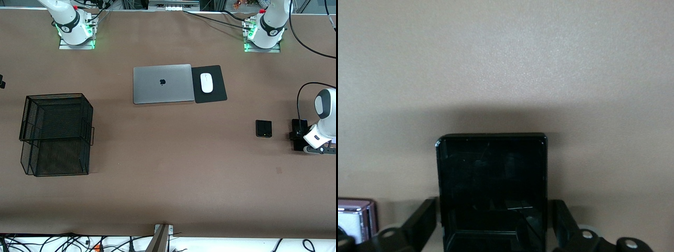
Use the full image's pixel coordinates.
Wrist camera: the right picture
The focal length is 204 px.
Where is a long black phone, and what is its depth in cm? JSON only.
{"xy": [490, 179], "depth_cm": 12.7}
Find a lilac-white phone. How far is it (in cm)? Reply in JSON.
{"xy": [356, 218], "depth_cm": 14.0}
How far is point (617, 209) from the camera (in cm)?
13.9
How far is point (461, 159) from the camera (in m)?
0.13
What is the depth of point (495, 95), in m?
0.13
